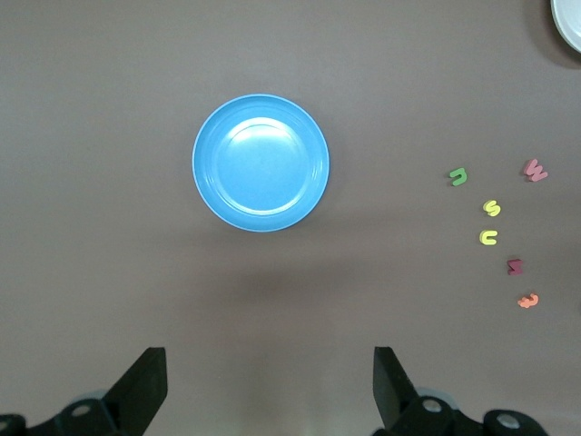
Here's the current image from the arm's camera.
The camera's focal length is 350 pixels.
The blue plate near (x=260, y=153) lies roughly 396 millimetres from the fingertips.
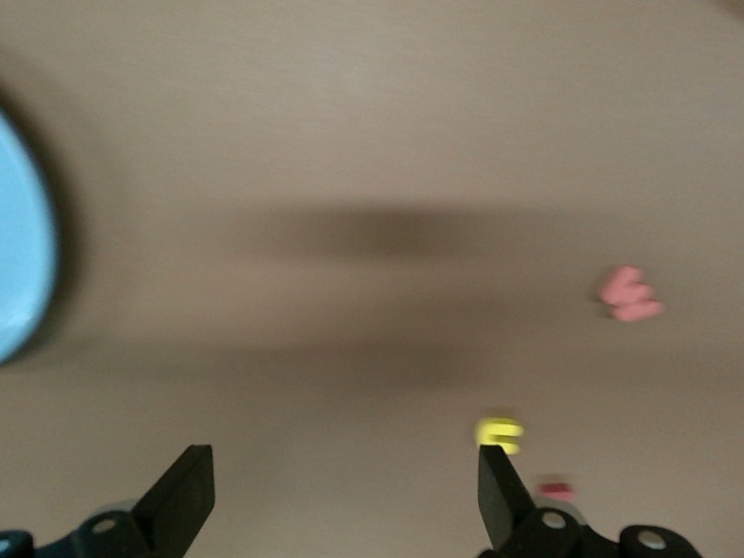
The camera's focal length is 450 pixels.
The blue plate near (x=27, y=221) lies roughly 219 millimetres from the fingertips.
